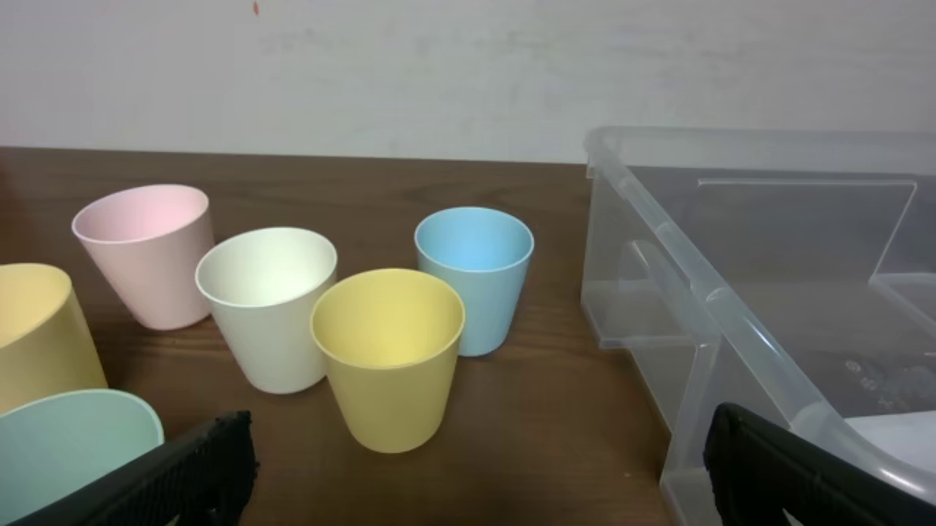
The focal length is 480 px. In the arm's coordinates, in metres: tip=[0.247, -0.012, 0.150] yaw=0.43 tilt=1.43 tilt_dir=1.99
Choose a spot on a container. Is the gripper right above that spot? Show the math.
Container: pixel (758, 282)
Going straight down, the gripper lands: below the picture
Error right in the picture ≈ 0.263 m
Error up in the picture ≈ 0.274 m
Picture right, in the arm's axes = (cos(yaw), sin(yaw)) = (cos(0.43), sin(0.43)) = (0.909, 0.417)
Picture up, in the arm's axes = (-sin(yaw), cos(yaw)) = (-0.417, 0.909)
Move = error right · picture right + error up · picture up = 0.263 · (0.909, 0.417) + 0.274 · (-0.417, 0.909) = (0.125, 0.359) m
New position = tip + move = (0.247, -0.012) + (0.125, 0.359) = (0.372, 0.347) m
Distance to move = √(0.125² + 0.359²) = 0.380 m
Lined up (within 0.02 m)? 0.380 ≥ 0.02, so no
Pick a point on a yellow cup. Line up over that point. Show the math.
Yellow cup: pixel (388, 316)
Going straight down, the gripper lands: below the picture
Error right in the picture ≈ -0.041 m
Error up in the picture ≈ 0.154 m
Picture right, in the arm's axes = (cos(yaw), sin(yaw)) = (cos(0.43), sin(0.43)) = (0.909, 0.417)
Picture up, in the arm's axes = (-sin(yaw), cos(yaw)) = (-0.417, 0.909)
Move = error right · picture right + error up · picture up = -0.041 · (0.909, 0.417) + 0.154 · (-0.417, 0.909) = (-0.101, 0.123) m
New position = tip + move = (0.247, -0.012) + (-0.101, 0.123) = (0.146, 0.111) m
Distance to move = √((-0.101)² + 0.123²) = 0.159 m
Lined up to begin with (within 0.02 m)? 0.159 ≥ 0.02, so no
